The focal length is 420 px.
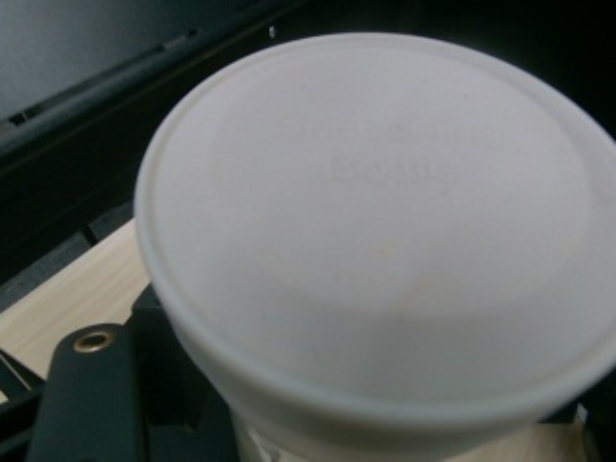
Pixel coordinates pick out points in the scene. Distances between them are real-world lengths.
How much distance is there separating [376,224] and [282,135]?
0.026 m

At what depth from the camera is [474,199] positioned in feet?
0.231

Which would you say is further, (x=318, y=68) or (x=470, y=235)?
(x=318, y=68)

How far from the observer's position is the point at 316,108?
83 millimetres

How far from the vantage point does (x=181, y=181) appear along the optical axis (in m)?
0.072

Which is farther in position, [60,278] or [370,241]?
[60,278]

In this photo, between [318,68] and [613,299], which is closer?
[613,299]

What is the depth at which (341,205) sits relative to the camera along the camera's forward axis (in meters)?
0.069

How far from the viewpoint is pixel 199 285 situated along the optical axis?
0.060 m

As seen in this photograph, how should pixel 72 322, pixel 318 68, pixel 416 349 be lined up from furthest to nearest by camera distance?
pixel 72 322
pixel 318 68
pixel 416 349

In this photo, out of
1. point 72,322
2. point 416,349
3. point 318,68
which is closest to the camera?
point 416,349

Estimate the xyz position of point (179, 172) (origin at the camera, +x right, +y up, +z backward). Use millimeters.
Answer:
(-23, 10, -74)

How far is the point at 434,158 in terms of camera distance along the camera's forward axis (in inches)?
2.98

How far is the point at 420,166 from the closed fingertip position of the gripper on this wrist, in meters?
0.045

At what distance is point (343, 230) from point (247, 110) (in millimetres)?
34

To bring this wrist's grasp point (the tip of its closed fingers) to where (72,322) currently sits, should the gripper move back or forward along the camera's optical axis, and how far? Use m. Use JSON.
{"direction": "forward", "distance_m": 0.302}

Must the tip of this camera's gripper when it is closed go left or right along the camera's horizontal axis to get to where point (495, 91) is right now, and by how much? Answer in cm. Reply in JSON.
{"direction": "right", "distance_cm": 3.0}

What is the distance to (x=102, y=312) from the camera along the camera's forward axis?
0.424m

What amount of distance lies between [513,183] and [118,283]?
0.449 metres

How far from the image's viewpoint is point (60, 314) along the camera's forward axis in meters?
0.420

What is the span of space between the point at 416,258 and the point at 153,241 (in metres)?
0.041

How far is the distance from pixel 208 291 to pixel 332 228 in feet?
0.070

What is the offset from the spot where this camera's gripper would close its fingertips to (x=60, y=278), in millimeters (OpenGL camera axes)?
(-275, -43, -332)

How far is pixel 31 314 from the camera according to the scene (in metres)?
0.417

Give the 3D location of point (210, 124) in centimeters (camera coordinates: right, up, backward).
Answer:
(-1.9, 2.1, -8.1)

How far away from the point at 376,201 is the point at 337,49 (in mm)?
45

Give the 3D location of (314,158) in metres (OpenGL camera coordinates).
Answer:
(0.001, 0.013, -0.075)
